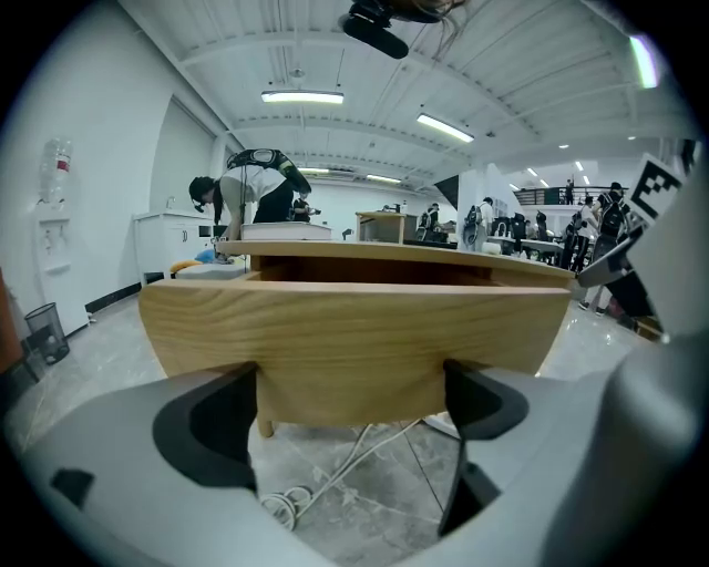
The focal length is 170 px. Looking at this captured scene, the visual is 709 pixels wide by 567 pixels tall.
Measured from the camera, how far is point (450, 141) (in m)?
2.803

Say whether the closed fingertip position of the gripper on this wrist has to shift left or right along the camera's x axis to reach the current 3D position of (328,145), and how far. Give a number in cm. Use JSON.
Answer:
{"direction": "left", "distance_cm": 66.7}

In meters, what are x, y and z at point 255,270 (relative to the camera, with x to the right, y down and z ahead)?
(-0.131, -0.017, 0.204)

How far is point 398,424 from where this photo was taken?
0.366m

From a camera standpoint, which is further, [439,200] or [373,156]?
[439,200]

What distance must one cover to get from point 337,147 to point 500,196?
523.2 cm

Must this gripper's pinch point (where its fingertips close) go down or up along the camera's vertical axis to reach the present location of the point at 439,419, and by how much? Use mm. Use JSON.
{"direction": "down", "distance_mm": 310}

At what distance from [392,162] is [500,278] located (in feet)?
18.561

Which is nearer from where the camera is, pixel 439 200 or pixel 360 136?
pixel 360 136

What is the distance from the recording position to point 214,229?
6.447 ft

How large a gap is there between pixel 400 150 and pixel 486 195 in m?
2.475

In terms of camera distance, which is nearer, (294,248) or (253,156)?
(294,248)

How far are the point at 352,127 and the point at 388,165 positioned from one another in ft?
7.536

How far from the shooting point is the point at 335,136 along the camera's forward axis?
3.174m

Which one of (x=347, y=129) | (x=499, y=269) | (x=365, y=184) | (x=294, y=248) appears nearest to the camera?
(x=294, y=248)

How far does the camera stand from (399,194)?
18.268ft

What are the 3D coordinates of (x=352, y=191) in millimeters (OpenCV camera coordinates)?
(-41, -3162, 5285)

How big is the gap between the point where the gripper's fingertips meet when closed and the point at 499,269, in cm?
26.9

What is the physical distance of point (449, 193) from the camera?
16.624 ft

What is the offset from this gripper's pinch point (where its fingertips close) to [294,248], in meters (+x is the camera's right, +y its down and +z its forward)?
(-0.073, -0.092, 0.066)

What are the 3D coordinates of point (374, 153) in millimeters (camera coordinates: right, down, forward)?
(580, -3622, 3949)

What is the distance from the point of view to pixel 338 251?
180mm

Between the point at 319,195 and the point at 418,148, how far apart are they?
10.755 ft

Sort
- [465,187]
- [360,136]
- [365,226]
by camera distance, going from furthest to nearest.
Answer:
[465,187], [360,136], [365,226]

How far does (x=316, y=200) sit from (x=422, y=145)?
356.0cm

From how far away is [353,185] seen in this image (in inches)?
205.98

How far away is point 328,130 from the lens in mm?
2642
